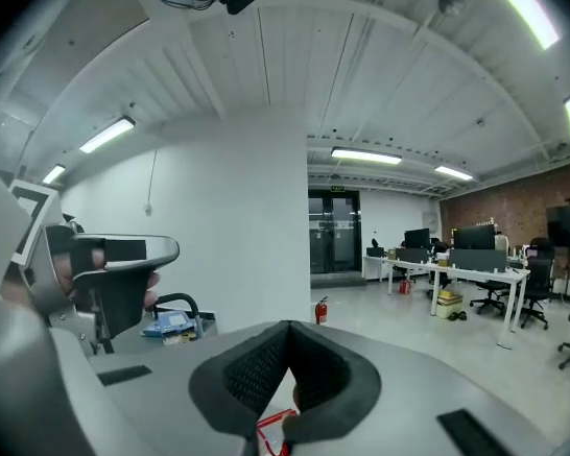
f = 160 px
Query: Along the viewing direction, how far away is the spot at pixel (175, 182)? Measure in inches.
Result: 62.4in
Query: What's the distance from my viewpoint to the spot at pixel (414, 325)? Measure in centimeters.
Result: 140.0cm
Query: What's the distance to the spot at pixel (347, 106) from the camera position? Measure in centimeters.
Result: 168.7cm
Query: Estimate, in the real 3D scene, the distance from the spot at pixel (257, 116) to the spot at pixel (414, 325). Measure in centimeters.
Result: 320.7cm
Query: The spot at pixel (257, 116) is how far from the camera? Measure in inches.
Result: 65.9in
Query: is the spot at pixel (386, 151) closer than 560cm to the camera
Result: yep
